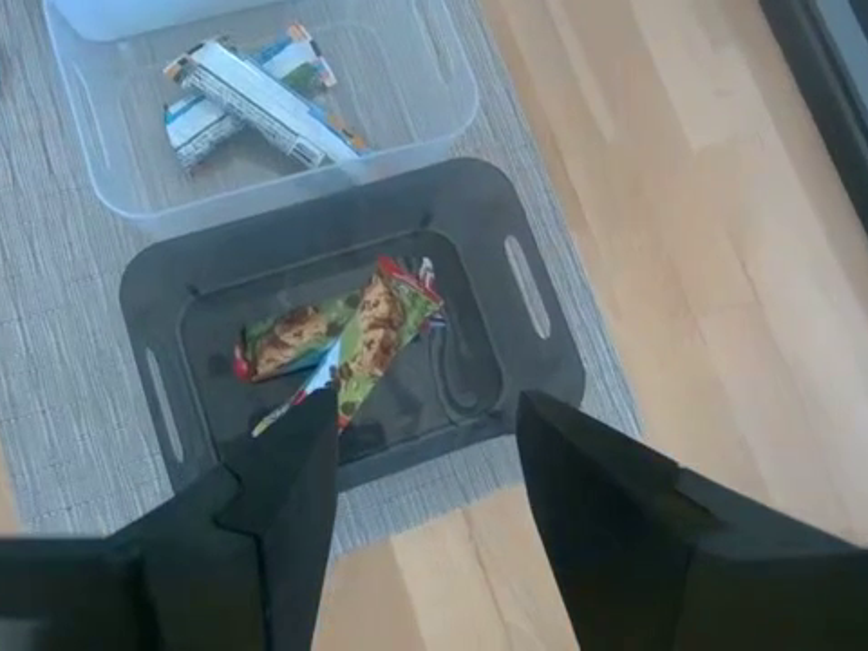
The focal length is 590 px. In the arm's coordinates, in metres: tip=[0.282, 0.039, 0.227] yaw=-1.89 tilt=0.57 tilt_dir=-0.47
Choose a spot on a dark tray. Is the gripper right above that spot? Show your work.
Dark tray: pixel (225, 277)
Where the gripper would land: (342, 437)
Error right in the image ≈ -0.068 m
Error up in the image ≈ 0.089 m
Image right, in the arm's axes = (cos(yaw), sin(yaw)) = (cos(-1.89), sin(-1.89)) = (-0.314, -0.949)
Image up, in the arm's axes = (-sin(yaw), cos(yaw)) = (0.949, -0.314)
Move = error right × image right + error up × image up = -0.068 × (-0.314, -0.949) + 0.089 × (0.949, -0.314) = (0.106, 0.037) m
Goal = tip + move = (0.282, 0.039) + (0.106, 0.037) = (0.388, 0.076) m
Distance to move = √(0.106² + 0.037²) = 0.112 m
Lined up (within 0.02 m)? 0.112 ≥ 0.02, so no
